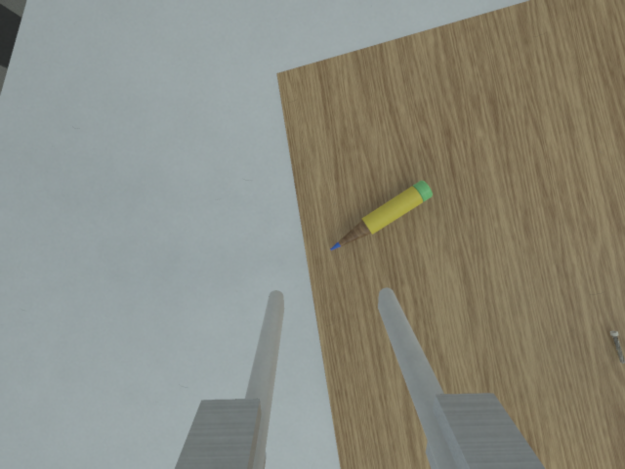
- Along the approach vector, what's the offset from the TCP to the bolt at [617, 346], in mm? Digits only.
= 42
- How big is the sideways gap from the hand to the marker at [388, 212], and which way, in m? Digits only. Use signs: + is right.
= 0.056
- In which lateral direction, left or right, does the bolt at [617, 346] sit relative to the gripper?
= right
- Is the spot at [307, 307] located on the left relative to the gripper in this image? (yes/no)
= Yes
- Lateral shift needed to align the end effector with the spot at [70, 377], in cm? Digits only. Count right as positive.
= -28.4
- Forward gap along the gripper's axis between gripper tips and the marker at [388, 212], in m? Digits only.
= 0.103
